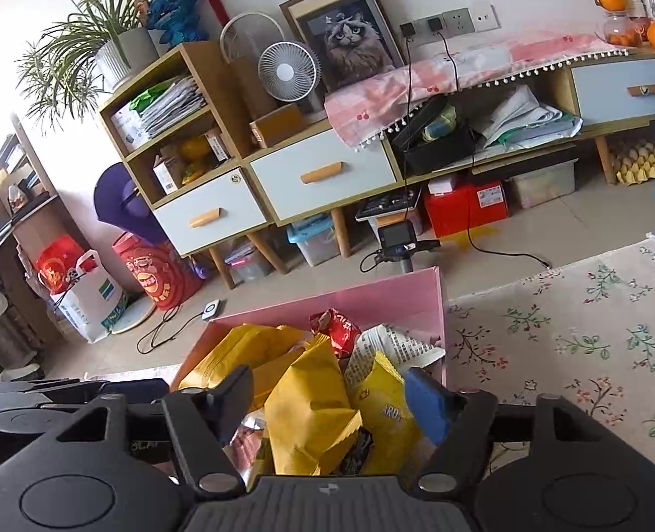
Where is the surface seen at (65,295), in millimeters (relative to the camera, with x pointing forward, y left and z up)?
(1355, 1161, -116)

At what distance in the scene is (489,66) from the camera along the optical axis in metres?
0.773

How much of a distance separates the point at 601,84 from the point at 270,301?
1.155 metres

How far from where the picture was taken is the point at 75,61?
0.916m

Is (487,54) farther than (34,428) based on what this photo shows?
Yes

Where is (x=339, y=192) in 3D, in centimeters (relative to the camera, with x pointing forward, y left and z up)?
(101.2, -3.1, 20.1)

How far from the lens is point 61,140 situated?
1.317 meters

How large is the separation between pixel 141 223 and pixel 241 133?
0.518 m

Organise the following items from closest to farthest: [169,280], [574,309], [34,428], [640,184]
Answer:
[34,428] → [574,309] → [640,184] → [169,280]

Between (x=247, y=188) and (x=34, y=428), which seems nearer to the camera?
(x=34, y=428)

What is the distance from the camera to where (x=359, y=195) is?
1.011 metres

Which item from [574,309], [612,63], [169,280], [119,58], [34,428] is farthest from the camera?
[169,280]

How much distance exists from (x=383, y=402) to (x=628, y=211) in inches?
38.20

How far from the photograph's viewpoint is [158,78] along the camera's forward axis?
0.940 metres

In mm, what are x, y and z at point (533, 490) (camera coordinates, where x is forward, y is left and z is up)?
(47, -34, -37)

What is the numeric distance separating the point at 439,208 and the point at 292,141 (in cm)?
43.0

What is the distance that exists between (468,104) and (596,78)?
375 millimetres

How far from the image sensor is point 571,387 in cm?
20.1

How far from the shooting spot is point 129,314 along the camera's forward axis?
5.032 ft

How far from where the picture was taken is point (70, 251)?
139.0 cm

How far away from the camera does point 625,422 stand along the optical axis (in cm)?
16.0

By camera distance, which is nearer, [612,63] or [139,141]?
[612,63]

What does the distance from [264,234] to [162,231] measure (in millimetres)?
409
